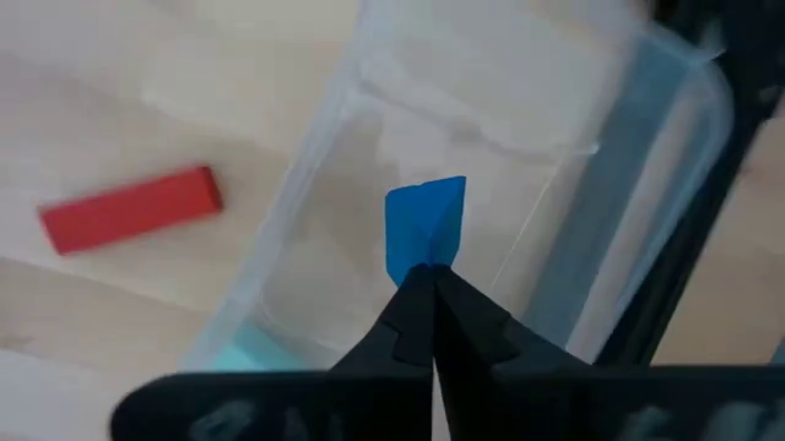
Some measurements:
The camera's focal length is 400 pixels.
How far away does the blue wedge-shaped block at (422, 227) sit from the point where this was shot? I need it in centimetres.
11.7 centimetres
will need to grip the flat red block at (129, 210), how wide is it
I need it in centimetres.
2.5 centimetres
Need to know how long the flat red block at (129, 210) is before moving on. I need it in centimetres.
8.1 centimetres
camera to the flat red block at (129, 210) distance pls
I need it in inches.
7.4 inches
